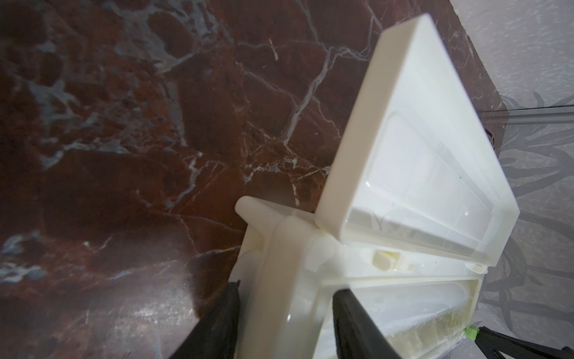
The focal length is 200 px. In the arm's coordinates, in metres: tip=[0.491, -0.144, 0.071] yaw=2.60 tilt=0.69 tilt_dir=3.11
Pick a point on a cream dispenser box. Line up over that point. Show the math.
Cream dispenser box: at (404, 186)
Going straight down, the gripper lands at: (285, 292)
Error right in the image ≈ 0.075 m
Error up in the image ≈ 0.042 m
Image right, in the arm's axes = (cos(yaw), sin(yaw)) = (cos(2.60), sin(2.60)) = (-0.857, 0.516)
Image up, in the arm's axes = (-sin(yaw), cos(yaw)) = (-0.516, -0.857)
Move = error right × image right + error up × image up = 0.075 × (-0.857, 0.516) + 0.042 × (-0.516, -0.857) = (-0.086, 0.003) m
Target = tip + move = (0.491, -0.144) + (-0.086, 0.003) = (0.405, -0.141) m
Distance to move = √((-0.086)² + 0.003²) = 0.086 m
Lined up before the move (within 0.02 m)? 0.086 ≥ 0.02, so no
